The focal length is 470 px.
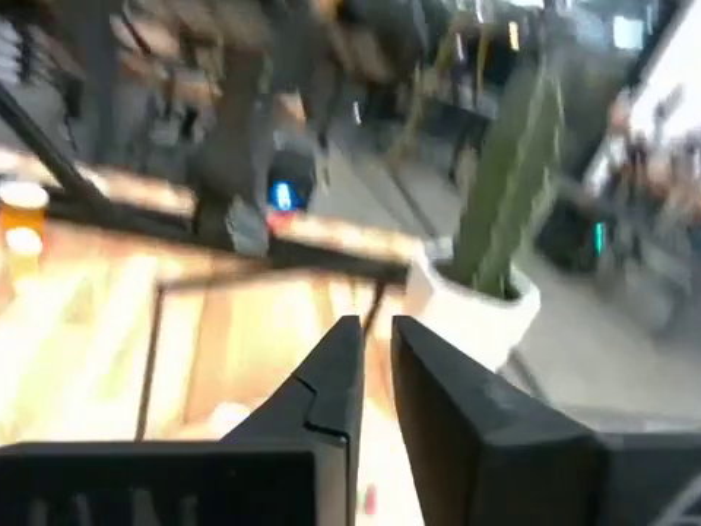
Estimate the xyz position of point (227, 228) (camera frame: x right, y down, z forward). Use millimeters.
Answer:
(-170, -47, 646)

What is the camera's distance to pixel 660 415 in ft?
7.417

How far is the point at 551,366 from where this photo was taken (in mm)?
2367

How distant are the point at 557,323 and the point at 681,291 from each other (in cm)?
113.6

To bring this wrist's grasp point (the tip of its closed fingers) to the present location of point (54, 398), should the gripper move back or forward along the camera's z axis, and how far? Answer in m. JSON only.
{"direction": "forward", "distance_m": 0.274}

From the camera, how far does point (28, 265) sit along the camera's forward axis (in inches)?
18.37

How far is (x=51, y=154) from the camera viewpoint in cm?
55.2

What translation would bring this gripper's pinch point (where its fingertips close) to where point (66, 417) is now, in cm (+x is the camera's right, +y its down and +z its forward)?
(-23.7, 10.7, 26.3)

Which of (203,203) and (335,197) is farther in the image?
(335,197)

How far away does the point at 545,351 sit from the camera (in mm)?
2462

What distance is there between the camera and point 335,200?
3217mm

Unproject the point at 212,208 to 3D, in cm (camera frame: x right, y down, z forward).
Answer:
(-18.6, -7.4, 63.0)

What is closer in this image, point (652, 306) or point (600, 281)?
point (652, 306)

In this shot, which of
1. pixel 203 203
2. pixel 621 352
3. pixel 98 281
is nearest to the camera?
pixel 98 281

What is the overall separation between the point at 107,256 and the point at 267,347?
0.235 metres

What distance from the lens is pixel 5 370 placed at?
1.276ft

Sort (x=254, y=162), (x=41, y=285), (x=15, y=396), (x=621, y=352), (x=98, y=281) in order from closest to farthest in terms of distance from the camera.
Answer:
(x=15, y=396) → (x=41, y=285) → (x=98, y=281) → (x=254, y=162) → (x=621, y=352)

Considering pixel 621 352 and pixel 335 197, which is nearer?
pixel 621 352

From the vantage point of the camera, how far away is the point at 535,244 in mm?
3704

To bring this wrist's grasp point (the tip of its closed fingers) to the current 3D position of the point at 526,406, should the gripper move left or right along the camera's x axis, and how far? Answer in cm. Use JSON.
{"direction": "right", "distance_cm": 1.7}

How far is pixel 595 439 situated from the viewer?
39 millimetres

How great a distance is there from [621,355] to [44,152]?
9.528 feet

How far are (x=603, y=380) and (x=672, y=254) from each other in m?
1.195

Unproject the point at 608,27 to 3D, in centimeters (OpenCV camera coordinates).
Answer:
(225.7, -206.9, 412.8)

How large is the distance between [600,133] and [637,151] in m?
0.642

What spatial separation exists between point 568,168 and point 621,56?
1052 mm

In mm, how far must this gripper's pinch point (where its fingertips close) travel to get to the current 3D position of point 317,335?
466
